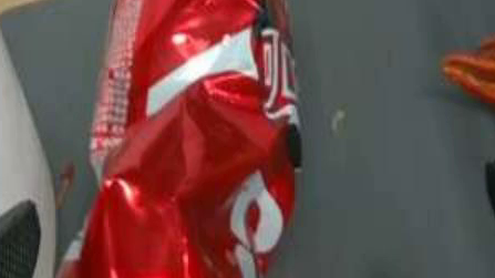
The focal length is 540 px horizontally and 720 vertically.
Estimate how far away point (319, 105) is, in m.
0.215
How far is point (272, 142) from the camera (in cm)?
15.8
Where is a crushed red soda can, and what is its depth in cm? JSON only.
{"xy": [194, 137], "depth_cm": 15.2}
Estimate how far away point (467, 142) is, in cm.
18.9
